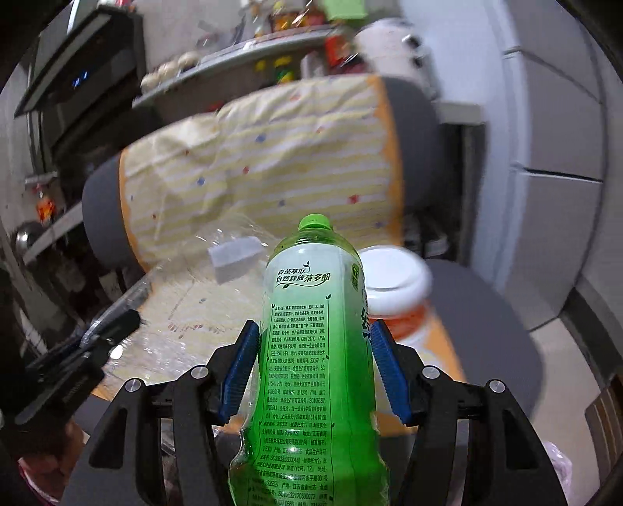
Can you tell how far the spot at pixel <338, 333> is from the camera? Tell me briefly. -> Seen from the camera, the spot at pixel <338, 333> lies at a depth of 10.0 cm.
From where this photo was taken, how far away is the spot at pixel <245, 132>? Tell me briefly. -> The spot at pixel <245, 132> sits 36.5 cm from the camera.
So how far away from us is the spot at pixel <332, 308> in this picture? Tell me briefly. -> The spot at pixel <332, 308> has a depth from the camera of 10.8 cm.
